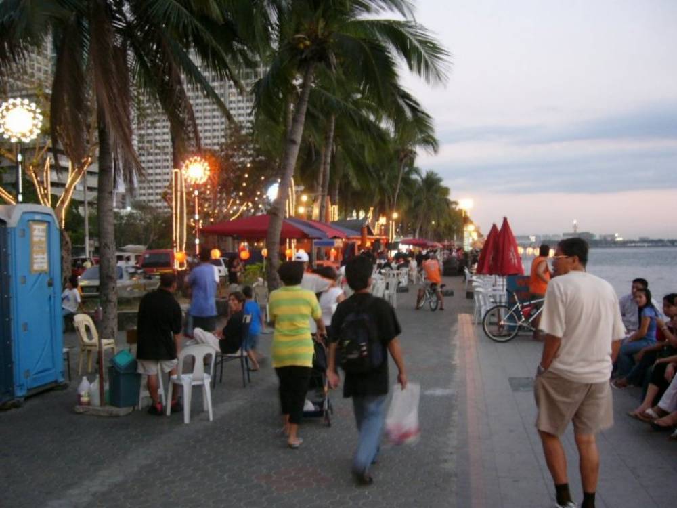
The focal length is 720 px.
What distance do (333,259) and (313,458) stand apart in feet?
89.2

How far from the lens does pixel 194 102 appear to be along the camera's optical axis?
13797mm

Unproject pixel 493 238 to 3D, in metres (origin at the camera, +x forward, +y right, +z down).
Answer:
(17.12, 3.68, -0.38)

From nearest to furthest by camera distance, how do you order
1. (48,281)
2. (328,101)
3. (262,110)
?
1. (48,281)
2. (262,110)
3. (328,101)

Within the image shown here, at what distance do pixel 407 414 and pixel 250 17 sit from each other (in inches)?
379

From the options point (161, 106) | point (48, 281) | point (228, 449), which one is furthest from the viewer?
point (161, 106)

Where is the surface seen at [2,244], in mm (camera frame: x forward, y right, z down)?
(8336, -3893, -114)

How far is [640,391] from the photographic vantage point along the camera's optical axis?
865 cm

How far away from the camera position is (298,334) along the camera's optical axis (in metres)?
6.55

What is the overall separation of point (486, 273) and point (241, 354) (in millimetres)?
8873

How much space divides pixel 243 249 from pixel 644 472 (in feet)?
90.4

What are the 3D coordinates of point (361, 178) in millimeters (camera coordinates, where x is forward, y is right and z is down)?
(31312, 1016, -3284)

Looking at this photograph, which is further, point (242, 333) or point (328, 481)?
point (242, 333)

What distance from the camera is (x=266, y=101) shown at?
50.5 ft

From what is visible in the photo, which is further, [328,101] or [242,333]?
[328,101]

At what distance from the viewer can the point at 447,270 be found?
43.8 m

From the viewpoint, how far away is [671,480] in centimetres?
562

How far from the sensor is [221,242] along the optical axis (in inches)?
2291

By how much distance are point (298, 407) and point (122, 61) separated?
657cm

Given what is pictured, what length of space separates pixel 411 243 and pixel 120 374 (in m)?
42.5

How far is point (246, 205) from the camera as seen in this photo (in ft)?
158

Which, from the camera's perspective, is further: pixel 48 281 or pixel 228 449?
pixel 48 281

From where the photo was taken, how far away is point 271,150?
81.3 feet
